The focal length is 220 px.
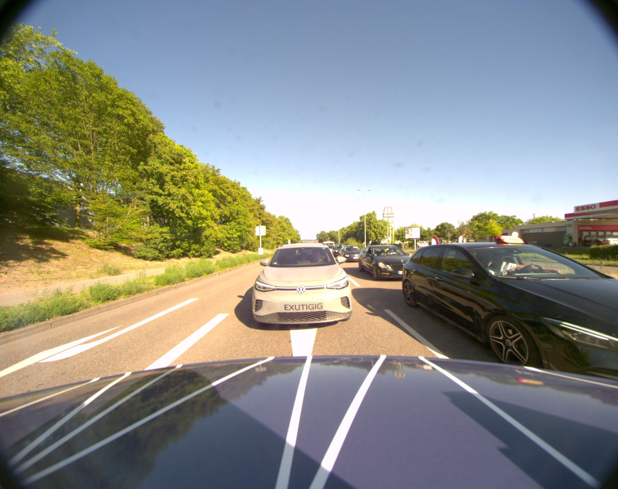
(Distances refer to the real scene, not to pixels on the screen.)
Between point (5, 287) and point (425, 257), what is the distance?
13.1 m

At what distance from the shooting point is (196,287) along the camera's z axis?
31.6ft

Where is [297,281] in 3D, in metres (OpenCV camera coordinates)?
(-0.23, 0.65, 4.03)

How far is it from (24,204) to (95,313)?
928 cm

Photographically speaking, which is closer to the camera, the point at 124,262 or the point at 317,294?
the point at 317,294

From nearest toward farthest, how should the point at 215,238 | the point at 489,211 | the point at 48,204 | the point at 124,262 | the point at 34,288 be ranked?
the point at 34,288
the point at 48,204
the point at 124,262
the point at 215,238
the point at 489,211

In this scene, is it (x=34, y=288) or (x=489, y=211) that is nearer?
(x=34, y=288)

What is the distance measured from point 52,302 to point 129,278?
15.6ft

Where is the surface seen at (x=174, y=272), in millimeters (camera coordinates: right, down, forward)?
(-6786, 1278, 10843)

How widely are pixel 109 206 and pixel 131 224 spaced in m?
1.72

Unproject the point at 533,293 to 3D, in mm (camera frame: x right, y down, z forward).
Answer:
(2736, 564, 2664)

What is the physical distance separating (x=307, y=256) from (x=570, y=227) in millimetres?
50937

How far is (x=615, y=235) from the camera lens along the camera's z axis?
35.3 m

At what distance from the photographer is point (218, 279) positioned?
37.9 feet

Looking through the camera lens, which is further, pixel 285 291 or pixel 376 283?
pixel 376 283

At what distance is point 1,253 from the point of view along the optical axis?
901 cm

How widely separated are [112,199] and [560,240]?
6054 cm

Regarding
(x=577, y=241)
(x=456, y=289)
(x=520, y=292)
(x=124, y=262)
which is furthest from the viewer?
(x=577, y=241)

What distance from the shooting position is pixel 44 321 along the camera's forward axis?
14.8ft

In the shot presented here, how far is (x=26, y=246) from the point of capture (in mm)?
10211

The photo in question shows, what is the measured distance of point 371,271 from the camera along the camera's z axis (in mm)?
9861

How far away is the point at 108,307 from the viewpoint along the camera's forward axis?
599 cm

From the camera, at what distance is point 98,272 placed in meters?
10.4
